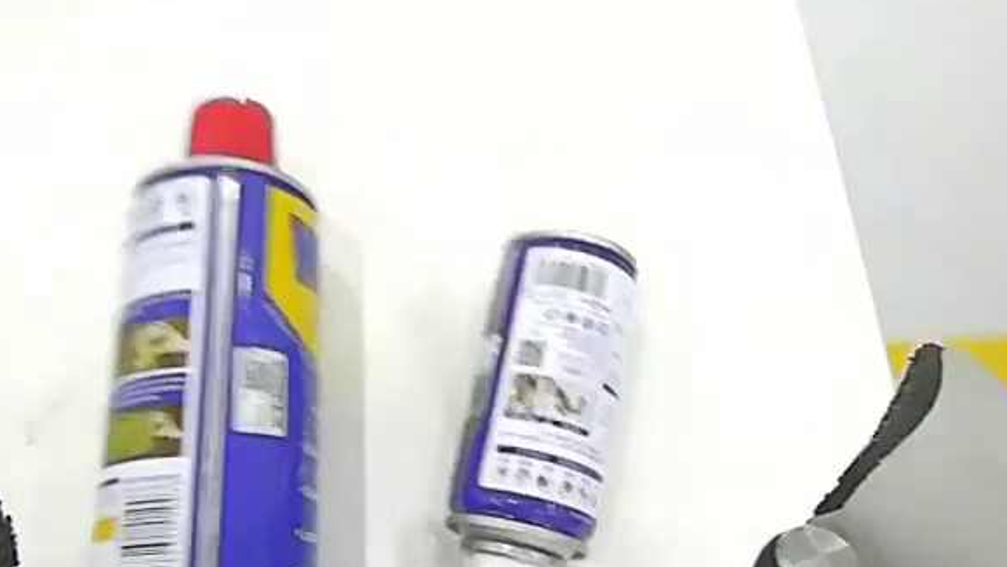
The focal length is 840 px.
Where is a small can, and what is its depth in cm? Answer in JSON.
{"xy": [548, 407], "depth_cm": 23.9}
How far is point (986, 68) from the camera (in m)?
1.045
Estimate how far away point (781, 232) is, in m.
0.291
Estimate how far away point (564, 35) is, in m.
0.336
